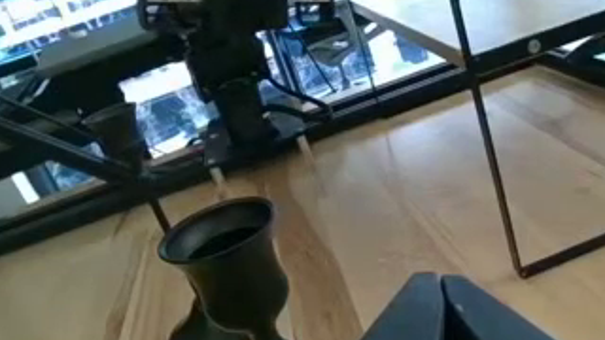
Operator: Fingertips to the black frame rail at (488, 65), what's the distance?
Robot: About 0.244 m straight-line.
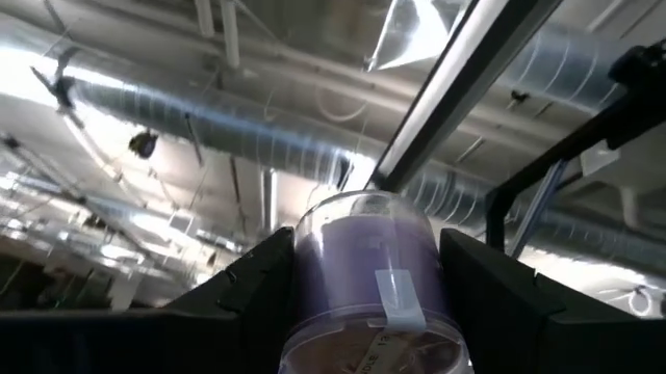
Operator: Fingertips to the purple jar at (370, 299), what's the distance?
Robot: About 0.035 m straight-line.
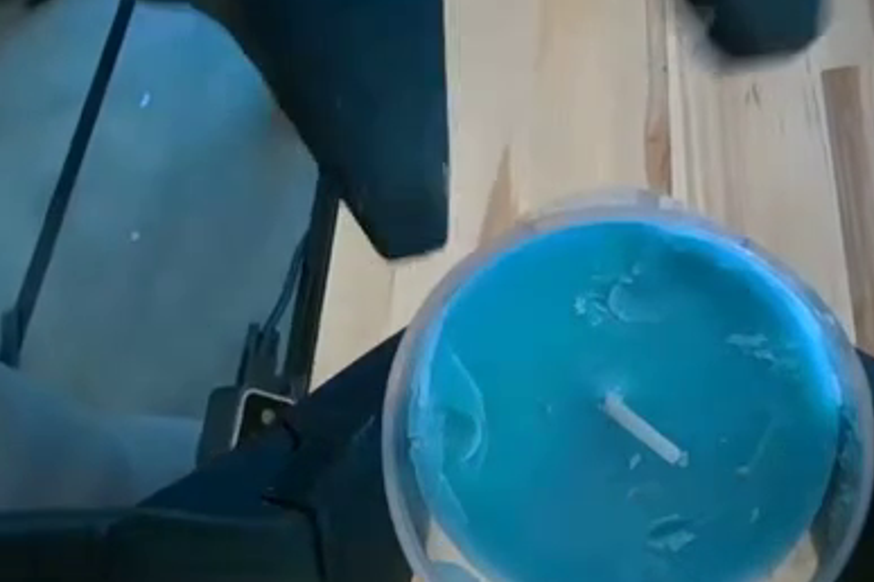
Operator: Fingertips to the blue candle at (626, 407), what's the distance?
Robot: About 0.031 m straight-line.
